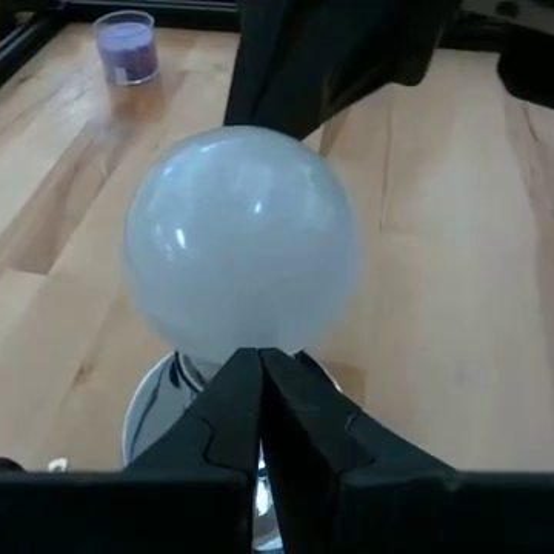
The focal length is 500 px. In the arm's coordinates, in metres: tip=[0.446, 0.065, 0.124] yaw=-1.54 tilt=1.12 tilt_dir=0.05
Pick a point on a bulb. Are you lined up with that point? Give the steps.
Bulb: at (242, 245)
Going straight down, the gripper lands at: (251, 543)
Offset right in the image ≈ -0.002 m
Offset up in the image ≈ 0.025 m
Image right, in the arm's axes = (cos(yaw), sin(yaw)) = (cos(-1.54), sin(-1.54)) = (0.031, -1.000)
Image up, in the arm's axes = (-sin(yaw), cos(yaw)) = (1.000, 0.031)
Move = offset right × image right + offset up × image up = -0.002 × (0.031, -1.000) + 0.025 × (1.000, 0.031) = (0.025, 0.003) m
New position = tip + move = (0.446, 0.065) + (0.025, 0.003) = (0.471, 0.068) m
Distance to move = √(0.025² + 0.003²) = 0.025 m
Lined up (within 0.02 m)? 0.025 ≥ 0.02, so no
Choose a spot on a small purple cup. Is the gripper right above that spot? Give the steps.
Small purple cup: at (125, 28)
Going straight down, the gripper lands at: (251, 543)
Offset right in the image ≈ -0.087 m
Offset up in the image ≈ 0.385 m
Image right, in the arm's axes = (cos(yaw), sin(yaw)) = (cos(-1.54), sin(-1.54)) = (0.031, -1.000)
Image up, in the arm's axes = (-sin(yaw), cos(yaw)) = (1.000, 0.031)
Move = offset right × image right + offset up × image up = -0.087 × (0.031, -1.000) + 0.385 × (1.000, 0.031) = (0.382, 0.099) m
New position = tip + move = (0.446, 0.065) + (0.382, 0.099) = (0.828, 0.164) m
Distance to move = √(0.382² + 0.099²) = 0.395 m
Lined up (within 0.02 m)? 0.395 ≥ 0.02, so no
